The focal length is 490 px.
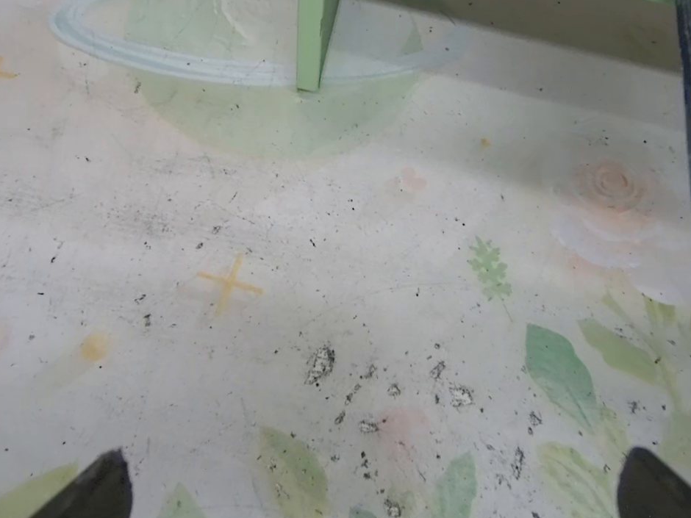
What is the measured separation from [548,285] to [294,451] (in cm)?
15.3

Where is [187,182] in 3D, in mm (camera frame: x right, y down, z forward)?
(-85, -41, 274)

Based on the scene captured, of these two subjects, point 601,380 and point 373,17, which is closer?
point 601,380

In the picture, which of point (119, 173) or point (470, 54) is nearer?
point (119, 173)

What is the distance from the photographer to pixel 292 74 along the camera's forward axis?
31.1cm

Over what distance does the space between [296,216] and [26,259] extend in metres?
0.129

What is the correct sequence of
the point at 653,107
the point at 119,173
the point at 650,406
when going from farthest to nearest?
the point at 653,107 > the point at 119,173 > the point at 650,406

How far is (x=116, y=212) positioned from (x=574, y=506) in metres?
0.256

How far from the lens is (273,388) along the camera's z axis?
236mm

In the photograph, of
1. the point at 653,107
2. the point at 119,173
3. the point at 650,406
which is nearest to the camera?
the point at 650,406

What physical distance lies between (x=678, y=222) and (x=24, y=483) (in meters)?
0.355

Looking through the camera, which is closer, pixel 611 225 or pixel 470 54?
pixel 611 225

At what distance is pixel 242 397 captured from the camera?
0.233m

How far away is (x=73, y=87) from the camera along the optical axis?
0.293m

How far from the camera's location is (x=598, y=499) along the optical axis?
0.743ft

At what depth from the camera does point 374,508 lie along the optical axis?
0.721ft

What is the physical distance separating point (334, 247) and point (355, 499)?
0.363 ft

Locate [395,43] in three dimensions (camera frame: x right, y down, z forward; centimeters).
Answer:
(3.5, -14.2, 33.0)

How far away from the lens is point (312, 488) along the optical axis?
22.1cm

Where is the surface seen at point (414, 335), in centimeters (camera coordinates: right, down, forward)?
(3.5, 3.4, 25.1)

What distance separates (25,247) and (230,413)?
0.127m

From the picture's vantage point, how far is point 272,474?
22.2 centimetres

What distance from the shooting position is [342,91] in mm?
309
